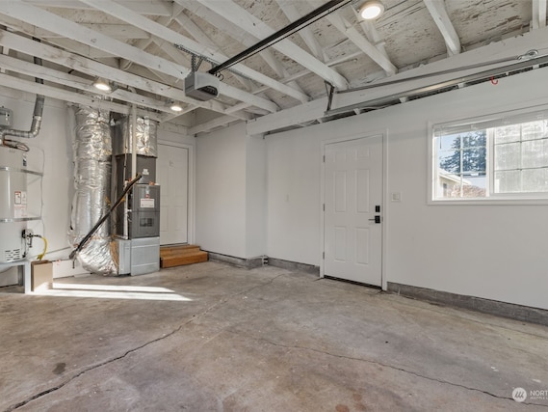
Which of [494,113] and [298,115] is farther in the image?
[298,115]

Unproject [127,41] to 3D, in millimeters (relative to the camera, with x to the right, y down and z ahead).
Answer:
(-1849, -2070, 3574)

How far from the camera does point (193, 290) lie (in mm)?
3760

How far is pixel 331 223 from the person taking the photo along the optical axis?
4.44 meters

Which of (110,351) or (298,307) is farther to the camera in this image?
(298,307)

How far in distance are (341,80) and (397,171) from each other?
54.5 inches

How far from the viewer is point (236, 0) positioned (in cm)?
274

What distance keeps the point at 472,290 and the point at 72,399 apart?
3.71 meters

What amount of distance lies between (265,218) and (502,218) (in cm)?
356

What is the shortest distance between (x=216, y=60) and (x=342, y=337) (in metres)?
3.02

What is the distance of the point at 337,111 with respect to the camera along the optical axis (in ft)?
12.3

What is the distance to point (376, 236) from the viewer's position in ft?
12.9

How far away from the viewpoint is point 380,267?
3.87 meters

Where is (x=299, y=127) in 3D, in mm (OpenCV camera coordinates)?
(436, -1354, 4888)

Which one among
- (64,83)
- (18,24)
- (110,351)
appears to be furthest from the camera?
(64,83)

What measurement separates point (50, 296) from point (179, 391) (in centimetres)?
273

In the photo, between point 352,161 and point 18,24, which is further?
point 352,161

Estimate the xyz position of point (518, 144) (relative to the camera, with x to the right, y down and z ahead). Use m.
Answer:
(2.55, -0.64, 2.93)

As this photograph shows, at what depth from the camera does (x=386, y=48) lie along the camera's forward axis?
3.21 metres

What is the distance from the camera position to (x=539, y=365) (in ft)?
6.78

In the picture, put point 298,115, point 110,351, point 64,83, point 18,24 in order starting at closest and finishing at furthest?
1. point 110,351
2. point 18,24
3. point 64,83
4. point 298,115

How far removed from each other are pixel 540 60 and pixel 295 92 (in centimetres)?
255

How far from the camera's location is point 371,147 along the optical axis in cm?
397
